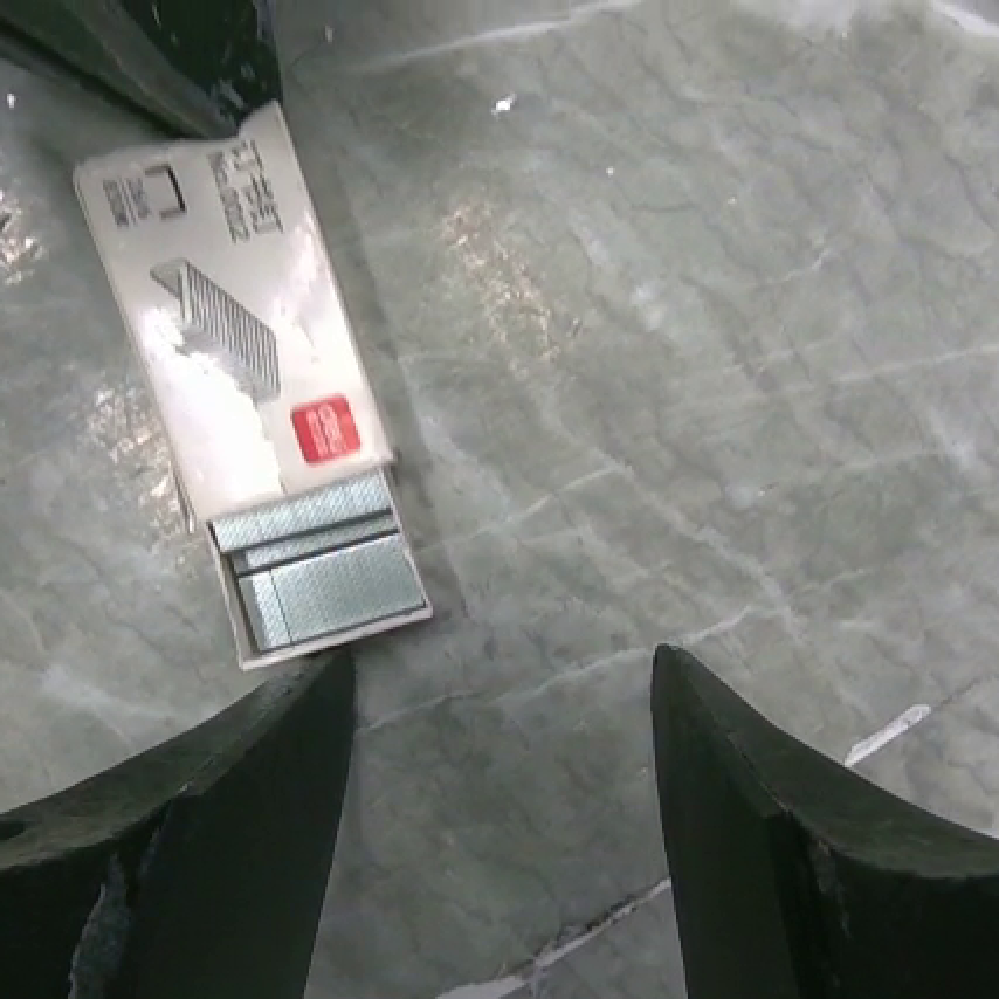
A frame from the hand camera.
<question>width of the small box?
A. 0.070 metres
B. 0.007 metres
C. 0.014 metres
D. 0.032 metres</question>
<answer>D. 0.032 metres</answer>
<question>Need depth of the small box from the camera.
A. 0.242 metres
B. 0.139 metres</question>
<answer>B. 0.139 metres</answer>
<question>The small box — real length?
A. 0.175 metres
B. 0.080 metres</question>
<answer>B. 0.080 metres</answer>
